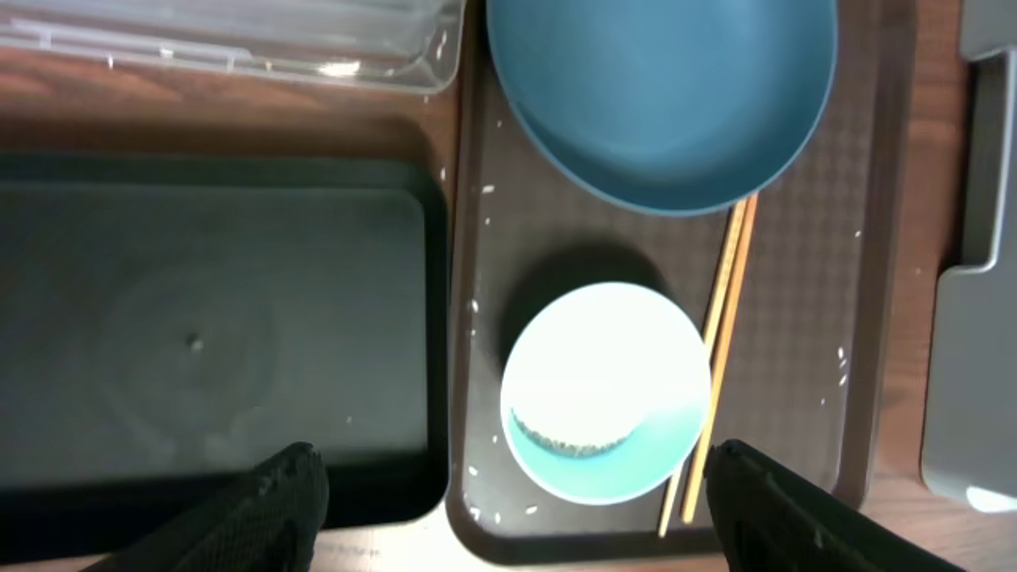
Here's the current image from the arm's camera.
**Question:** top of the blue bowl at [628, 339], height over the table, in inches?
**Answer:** 2 in

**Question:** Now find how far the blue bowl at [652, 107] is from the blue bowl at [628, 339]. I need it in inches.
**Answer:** 6 in

